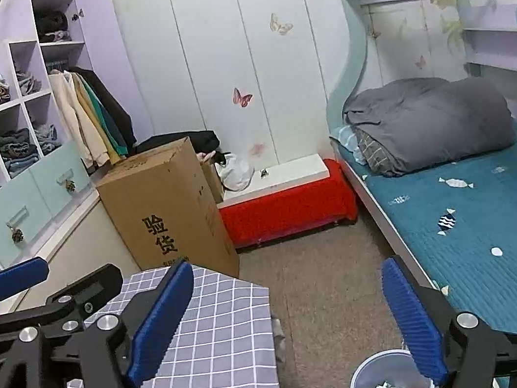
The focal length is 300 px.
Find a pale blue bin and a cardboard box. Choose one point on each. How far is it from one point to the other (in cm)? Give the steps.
Pale blue bin: pixel (393, 367), depth ≈ 78.7 cm
Cardboard box: pixel (211, 174), depth ≈ 164.6 cm
Gap in the image plane ≈ 98.9 cm
Depth gap = 164.6 - 78.7 = 85.9 cm
Total distance = √(gap in the image plane² + depth gap²) = √(98.9² + 85.9²) = 131.0 cm
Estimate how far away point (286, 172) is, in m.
1.83
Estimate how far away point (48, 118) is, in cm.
112.6
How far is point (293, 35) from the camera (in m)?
1.67
